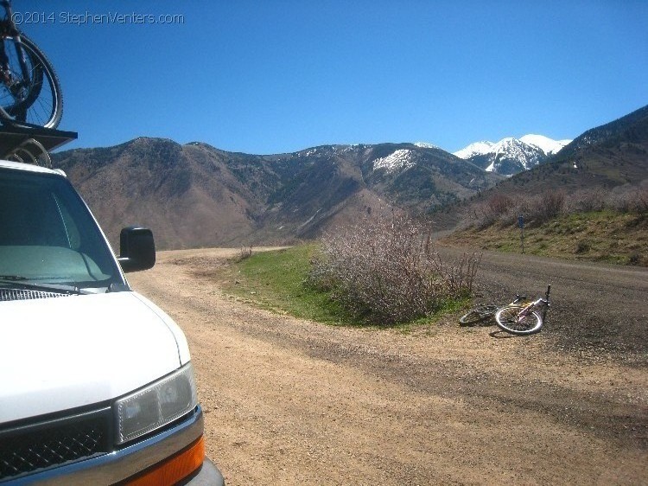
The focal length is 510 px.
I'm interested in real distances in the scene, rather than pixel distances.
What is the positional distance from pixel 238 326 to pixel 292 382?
375cm

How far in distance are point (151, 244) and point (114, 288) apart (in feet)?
2.22

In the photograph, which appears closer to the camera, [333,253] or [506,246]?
[333,253]

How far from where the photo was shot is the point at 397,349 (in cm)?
743

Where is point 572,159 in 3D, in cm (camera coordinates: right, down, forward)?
(3266, -1096, 6662)

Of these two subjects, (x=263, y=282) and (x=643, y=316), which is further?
(x=263, y=282)

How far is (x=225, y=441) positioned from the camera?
4.21 meters

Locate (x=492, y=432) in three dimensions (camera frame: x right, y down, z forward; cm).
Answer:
(144, 161, 431)

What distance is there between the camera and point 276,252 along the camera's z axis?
2272 centimetres

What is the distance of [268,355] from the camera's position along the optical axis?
277 inches

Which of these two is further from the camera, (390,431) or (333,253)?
(333,253)

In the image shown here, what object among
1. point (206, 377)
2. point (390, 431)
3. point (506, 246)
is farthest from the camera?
point (506, 246)

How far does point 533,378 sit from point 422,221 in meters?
7.16

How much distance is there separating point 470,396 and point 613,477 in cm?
172

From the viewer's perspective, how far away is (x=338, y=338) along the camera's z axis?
8.29 metres

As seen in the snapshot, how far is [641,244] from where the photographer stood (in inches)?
698

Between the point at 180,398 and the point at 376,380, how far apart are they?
4.05 meters

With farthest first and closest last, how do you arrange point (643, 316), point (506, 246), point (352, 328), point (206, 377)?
point (506, 246) > point (352, 328) > point (643, 316) > point (206, 377)

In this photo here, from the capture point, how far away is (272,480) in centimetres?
361

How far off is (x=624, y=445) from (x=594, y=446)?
23 centimetres

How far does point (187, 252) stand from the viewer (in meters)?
26.8

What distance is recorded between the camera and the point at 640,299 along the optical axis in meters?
9.38

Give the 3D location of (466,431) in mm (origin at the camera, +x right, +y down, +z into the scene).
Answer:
(1229, 1622, 4355)
